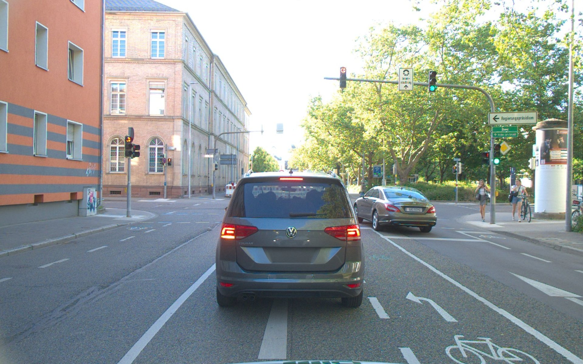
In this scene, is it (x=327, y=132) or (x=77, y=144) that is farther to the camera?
(x=327, y=132)

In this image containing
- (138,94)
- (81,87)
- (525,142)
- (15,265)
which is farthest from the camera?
(525,142)

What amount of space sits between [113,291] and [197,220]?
12152 millimetres

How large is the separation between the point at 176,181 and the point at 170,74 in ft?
25.7

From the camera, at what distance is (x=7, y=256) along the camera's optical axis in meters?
10.1

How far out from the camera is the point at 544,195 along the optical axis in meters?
21.6

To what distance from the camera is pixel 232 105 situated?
65864 mm

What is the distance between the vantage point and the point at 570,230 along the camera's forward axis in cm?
1570

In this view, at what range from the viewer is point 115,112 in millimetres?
38470

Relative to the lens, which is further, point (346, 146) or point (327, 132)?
point (327, 132)

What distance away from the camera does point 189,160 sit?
134 ft

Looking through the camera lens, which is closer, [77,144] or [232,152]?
[77,144]

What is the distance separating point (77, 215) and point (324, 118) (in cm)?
4775

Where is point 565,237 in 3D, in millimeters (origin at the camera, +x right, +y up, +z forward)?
(7862, -1637, 14314)

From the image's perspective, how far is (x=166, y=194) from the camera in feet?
123

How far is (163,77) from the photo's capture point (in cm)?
3778

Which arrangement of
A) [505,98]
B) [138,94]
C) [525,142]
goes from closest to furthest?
1. [138,94]
2. [525,142]
3. [505,98]

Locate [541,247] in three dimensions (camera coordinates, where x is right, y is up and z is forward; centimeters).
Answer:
(657, -174, 1314)

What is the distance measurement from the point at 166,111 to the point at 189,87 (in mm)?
3734

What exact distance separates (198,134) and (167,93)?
23.7 feet

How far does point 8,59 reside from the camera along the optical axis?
1404 centimetres

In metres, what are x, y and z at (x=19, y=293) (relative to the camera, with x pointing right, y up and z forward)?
(-3.78, -1.49, 6.69)

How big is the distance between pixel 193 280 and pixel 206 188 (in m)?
41.4
